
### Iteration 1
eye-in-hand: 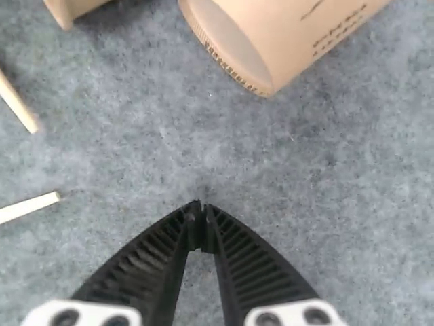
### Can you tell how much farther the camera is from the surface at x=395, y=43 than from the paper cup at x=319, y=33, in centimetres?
5.7

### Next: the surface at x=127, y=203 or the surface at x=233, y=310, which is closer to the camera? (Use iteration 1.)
surface at x=233, y=310


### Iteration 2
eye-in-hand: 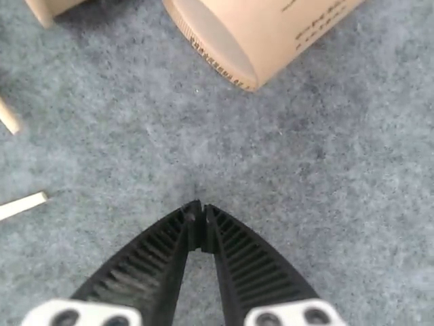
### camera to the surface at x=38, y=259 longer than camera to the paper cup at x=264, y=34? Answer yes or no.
Yes

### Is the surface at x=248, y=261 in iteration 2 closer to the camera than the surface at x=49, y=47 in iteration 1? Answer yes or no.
Yes

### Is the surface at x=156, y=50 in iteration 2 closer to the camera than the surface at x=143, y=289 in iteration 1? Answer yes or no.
No

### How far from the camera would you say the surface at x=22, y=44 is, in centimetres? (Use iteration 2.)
12.8

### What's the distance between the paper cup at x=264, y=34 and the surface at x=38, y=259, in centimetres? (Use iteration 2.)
12.1

